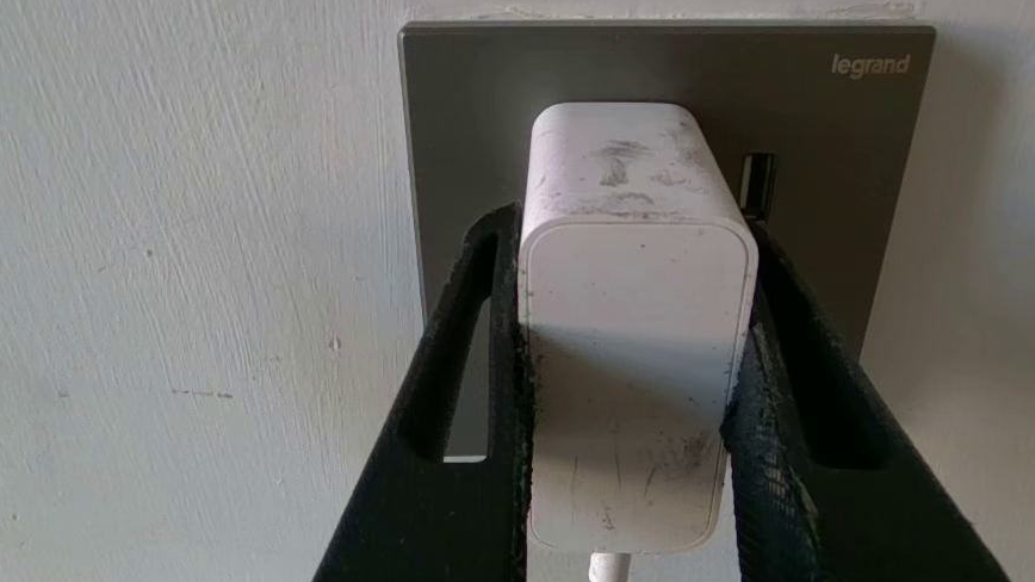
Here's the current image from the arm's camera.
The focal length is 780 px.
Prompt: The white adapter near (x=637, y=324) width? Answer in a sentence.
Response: To fit around the white adapter near (x=637, y=324), the fingers should spread 1.1 inches.

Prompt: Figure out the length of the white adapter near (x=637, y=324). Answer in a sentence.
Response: Tip to tip, the white adapter near (x=637, y=324) measures about 2.7 inches.

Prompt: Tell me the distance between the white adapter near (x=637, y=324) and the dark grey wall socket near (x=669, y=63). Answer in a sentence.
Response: The 3D distance between the white adapter near (x=637, y=324) and the dark grey wall socket near (x=669, y=63) comes to 2.0 inches.

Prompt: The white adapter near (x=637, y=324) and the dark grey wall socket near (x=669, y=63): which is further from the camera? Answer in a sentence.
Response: Of the two, the white adapter near (x=637, y=324) and the dark grey wall socket near (x=669, y=63), the farther is the dark grey wall socket.

